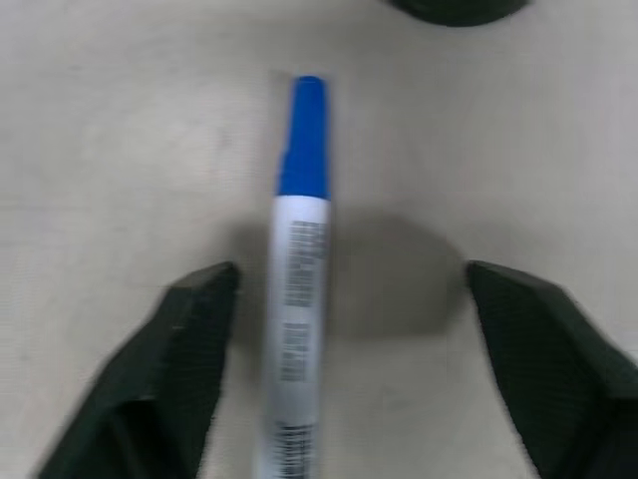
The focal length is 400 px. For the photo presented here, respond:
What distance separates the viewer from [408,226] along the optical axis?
0.341 feet

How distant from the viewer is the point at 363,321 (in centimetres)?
10.1

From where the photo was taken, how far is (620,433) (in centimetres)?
5.9

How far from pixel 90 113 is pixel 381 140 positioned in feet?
0.262

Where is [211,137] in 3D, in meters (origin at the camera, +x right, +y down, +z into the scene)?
(-0.029, -0.029, 0.106)

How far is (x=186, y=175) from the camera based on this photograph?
0.344ft

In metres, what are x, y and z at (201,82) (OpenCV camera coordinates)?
(-0.032, -0.044, 0.106)

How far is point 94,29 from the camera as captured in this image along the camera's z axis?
107mm

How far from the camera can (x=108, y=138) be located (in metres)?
0.105

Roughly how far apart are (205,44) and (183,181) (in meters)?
0.039

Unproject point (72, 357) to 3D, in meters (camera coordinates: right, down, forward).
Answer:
(-0.065, 0.031, 0.102)

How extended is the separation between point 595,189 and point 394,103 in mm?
61

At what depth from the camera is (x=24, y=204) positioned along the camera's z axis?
10.4cm

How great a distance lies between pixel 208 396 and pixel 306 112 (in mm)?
71

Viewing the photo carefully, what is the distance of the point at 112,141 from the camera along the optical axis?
105 millimetres

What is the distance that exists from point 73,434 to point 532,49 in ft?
0.457

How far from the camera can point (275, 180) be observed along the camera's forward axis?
10.5cm

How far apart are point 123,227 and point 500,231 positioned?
0.333 ft
